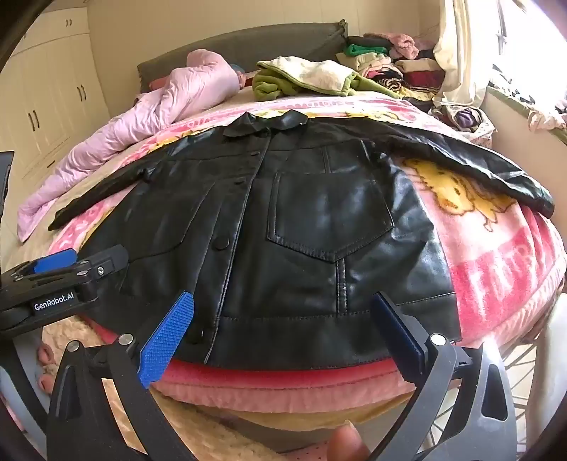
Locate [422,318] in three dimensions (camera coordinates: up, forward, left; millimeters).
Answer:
(-68, 136, -111)

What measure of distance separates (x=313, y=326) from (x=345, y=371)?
1.98 inches

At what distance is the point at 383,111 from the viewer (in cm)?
59.6

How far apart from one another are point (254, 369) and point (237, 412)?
0.225ft

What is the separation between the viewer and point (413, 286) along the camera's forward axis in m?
0.153

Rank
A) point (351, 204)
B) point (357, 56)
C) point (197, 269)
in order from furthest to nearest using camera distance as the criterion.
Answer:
point (357, 56), point (351, 204), point (197, 269)

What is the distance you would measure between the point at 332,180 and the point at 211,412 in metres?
0.311

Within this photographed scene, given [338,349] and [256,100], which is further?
[256,100]

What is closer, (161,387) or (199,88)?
(161,387)

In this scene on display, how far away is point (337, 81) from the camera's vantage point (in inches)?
32.10

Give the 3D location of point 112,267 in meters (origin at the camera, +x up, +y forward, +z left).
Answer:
(-0.026, 0.123, 0.125)

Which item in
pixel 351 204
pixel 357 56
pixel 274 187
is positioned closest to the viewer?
pixel 351 204

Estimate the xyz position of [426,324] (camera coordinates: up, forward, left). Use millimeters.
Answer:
(-72, 133, -114)

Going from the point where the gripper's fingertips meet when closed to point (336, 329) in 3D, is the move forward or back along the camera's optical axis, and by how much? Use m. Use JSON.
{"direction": "forward", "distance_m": 0.023}

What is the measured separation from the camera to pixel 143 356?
57mm

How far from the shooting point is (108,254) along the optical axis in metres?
0.122

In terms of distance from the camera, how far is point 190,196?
28.6cm

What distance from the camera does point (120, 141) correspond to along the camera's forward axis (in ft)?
2.358

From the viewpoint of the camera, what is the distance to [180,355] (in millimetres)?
146

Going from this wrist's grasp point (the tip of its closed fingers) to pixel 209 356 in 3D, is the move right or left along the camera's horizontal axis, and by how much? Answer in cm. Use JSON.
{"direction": "left", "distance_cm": 5.9}

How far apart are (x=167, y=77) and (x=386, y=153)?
2.306 meters

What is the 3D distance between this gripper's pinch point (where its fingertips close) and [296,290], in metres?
0.053

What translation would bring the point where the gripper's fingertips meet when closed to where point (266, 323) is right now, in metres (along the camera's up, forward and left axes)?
(-0.037, 0.035, 0.013)

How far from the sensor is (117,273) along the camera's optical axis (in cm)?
20.7

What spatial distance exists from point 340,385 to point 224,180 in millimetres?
298

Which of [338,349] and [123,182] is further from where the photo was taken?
[123,182]

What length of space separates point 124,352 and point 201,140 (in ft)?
1.659
